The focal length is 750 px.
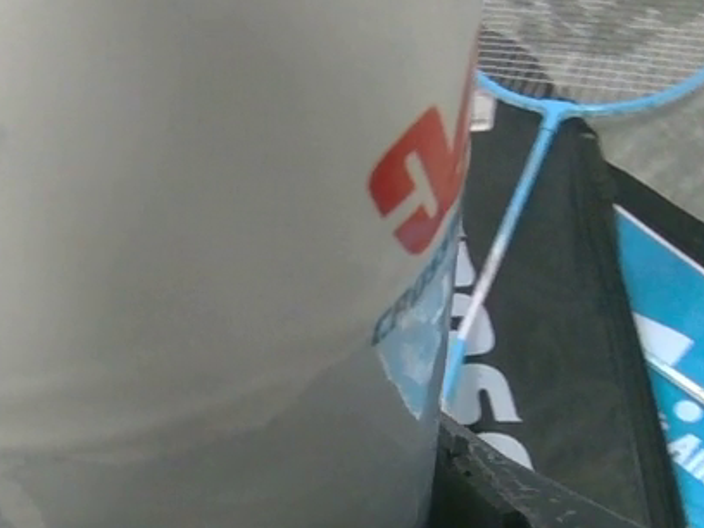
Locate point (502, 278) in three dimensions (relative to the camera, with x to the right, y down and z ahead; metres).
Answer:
(0.089, 0.010, 0.464)

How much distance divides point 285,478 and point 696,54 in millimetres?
586

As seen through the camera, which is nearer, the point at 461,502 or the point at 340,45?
the point at 340,45

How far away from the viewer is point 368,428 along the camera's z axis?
0.08 metres

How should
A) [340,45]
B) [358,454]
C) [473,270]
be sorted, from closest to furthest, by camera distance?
[340,45] → [358,454] → [473,270]

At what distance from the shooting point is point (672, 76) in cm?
56.7

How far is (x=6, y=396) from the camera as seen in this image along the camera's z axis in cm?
5.7

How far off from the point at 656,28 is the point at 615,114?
74 millimetres

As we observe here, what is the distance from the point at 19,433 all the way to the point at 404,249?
37 mm

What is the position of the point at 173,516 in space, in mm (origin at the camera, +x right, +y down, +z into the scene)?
(-17, 25, 70)

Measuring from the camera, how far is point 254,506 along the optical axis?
7.3cm

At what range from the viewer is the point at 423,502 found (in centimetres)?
10.3

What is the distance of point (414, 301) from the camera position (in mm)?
72

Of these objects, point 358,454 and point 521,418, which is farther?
point 521,418

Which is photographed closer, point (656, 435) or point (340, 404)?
point (340, 404)

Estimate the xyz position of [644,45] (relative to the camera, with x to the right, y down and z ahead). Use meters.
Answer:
(0.213, -0.160, 0.592)

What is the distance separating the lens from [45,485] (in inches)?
2.54

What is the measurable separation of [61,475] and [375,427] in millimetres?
32

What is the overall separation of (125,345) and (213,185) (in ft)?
0.05

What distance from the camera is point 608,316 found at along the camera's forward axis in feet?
1.44

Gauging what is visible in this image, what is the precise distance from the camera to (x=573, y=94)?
567 mm

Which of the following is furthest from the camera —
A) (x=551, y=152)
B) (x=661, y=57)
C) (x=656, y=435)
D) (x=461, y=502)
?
(x=661, y=57)

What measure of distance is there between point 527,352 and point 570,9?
0.33 m
